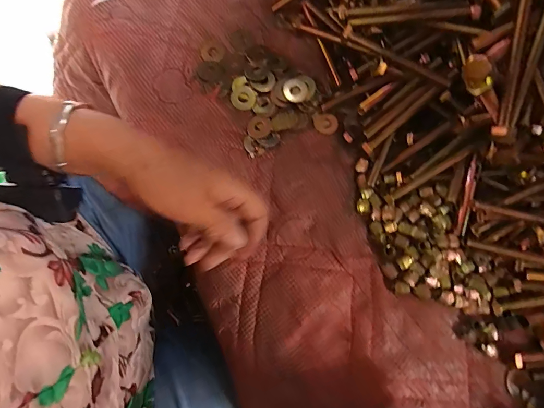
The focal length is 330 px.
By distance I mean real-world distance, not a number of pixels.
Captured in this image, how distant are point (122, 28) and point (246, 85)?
140 millimetres

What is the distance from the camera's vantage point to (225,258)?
0.906 feet

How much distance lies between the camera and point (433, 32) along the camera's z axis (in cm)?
30.3

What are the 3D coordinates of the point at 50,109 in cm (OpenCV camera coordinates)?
(-15.9, -6.8, 22.8)

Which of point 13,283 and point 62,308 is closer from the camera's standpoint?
point 13,283

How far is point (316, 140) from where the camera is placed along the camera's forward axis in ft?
1.091

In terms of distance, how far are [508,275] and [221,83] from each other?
1.075 feet

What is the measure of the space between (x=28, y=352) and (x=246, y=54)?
307 millimetres

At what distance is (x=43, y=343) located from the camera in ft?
0.639

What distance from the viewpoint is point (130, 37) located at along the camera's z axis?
32.7cm

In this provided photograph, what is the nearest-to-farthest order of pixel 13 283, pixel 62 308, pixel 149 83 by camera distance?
pixel 13 283, pixel 62 308, pixel 149 83

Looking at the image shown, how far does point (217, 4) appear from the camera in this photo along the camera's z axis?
348 millimetres

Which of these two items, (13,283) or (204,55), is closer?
(13,283)

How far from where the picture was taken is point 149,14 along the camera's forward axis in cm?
33.4

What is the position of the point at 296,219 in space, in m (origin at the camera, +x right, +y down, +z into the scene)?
(0.022, 0.014, 0.304)

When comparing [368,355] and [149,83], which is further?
[149,83]

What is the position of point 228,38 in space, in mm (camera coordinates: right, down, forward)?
(-46, -172, 342)

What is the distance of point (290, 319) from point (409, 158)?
192 millimetres

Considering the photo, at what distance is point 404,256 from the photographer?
0.312 m

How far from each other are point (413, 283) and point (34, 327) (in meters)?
0.293

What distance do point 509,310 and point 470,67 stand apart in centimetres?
21.7

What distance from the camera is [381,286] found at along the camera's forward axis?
12.15 inches

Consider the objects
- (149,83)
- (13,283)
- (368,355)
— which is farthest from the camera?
(149,83)
